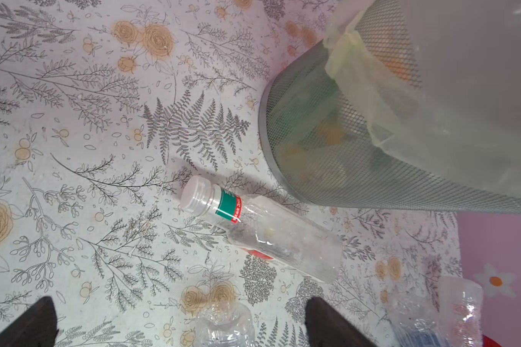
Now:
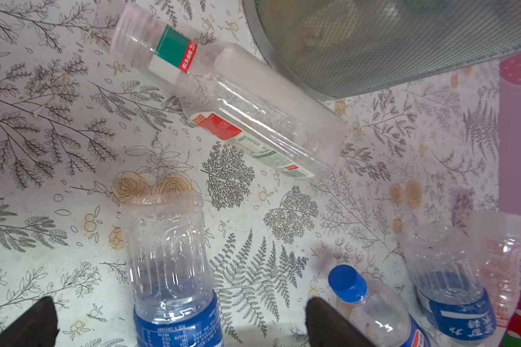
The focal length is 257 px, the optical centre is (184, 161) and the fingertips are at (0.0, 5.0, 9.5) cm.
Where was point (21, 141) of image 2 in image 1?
[121, 276]
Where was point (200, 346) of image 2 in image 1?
out of view
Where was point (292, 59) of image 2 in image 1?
[298, 185]
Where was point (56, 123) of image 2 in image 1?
[143, 258]
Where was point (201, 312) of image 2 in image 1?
out of view
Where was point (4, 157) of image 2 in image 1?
[111, 290]
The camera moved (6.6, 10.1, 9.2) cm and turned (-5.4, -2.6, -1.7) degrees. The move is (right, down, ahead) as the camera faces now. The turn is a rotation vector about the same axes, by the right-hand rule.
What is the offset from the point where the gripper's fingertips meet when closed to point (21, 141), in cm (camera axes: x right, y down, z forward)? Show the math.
In image 1: (121, 276)
Lens distortion: small
Corrected for the turn = (121, 276) rotated by (5.4, 2.6, 1.7) degrees = (132, 245)
Disparity in x = 132 - 21 = 111 px
Pixels from centre = 132 - 184 = -52 px
Depth = (focal length · move right - pixels from centre · move ahead) / disparity = (257 · 6.6 - (-52) · 9.2) / 111 = (1696.2 - (-478.4)) / 111 = 2174.6 / 111 = 19.6 cm
Right of the camera = (x - centre x) · depth / focal length = (21 - 184) · 19.6 / 257 = -12.4 cm
Down from the camera = (y - centre y) · depth / focal length = (141 - 161) · 19.6 / 257 = -1.5 cm
From the fingertips = (right, down, depth) - fingertips = (-12.4, -1.5, 19.6) - (0.0, 5.0, 9.5) = (-12.4, -6.5, 10.1) cm
Between the fingers? no
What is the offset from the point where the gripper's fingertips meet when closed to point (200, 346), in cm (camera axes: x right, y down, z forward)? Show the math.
In image 1: out of view, so can't triangulate
Depth by eye ≈ 16.8 cm
Right of the camera ≈ 1.0 cm
Down from the camera ≈ 11.3 cm
From the fingertips = (right, down, depth) - fingertips = (1.0, 11.3, 16.8) - (0.0, 5.0, 9.5) = (1.0, 6.3, 7.3) cm
Between the fingers? no
